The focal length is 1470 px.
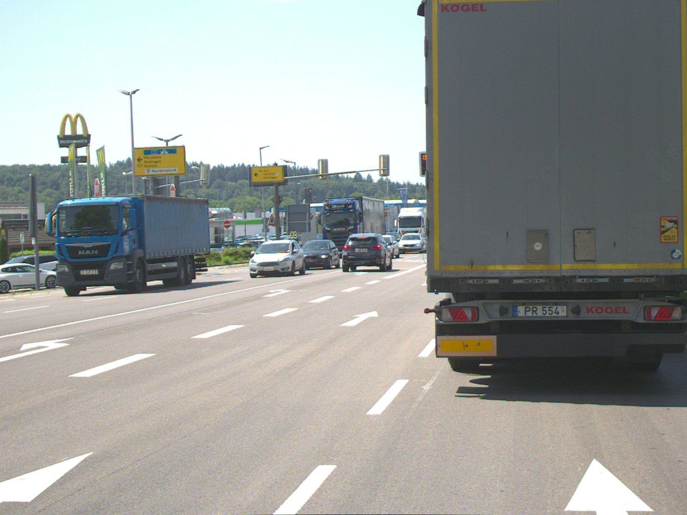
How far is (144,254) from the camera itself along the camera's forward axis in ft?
154

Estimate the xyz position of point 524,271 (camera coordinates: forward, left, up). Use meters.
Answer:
(13.55, -1.67, -0.13)

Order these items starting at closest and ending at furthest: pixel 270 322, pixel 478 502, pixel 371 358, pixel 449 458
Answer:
pixel 478 502
pixel 449 458
pixel 371 358
pixel 270 322

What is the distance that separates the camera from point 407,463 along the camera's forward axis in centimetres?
1012

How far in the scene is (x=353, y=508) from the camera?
27.2 feet

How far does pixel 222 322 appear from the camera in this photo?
86.1 ft

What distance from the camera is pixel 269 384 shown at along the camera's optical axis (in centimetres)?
1553

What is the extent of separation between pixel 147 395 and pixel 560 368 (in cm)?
514

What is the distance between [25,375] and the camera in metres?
16.7

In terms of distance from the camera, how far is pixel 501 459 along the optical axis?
10234 mm

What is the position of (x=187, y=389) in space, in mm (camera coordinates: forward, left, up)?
(15088, 1600, -1343)

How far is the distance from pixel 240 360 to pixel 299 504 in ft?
33.1

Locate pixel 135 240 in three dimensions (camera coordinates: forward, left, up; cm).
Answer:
(4612, 652, 54)

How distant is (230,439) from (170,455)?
3.18ft

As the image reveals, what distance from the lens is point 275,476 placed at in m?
9.45

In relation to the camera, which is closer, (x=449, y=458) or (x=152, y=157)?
(x=449, y=458)

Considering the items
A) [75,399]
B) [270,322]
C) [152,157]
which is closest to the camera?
[75,399]

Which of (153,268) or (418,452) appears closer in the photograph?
(418,452)

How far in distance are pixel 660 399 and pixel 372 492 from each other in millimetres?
5788

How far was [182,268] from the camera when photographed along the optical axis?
172 ft

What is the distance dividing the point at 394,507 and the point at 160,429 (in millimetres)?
3934

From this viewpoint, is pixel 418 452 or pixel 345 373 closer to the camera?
pixel 418 452

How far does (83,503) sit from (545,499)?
2.68m
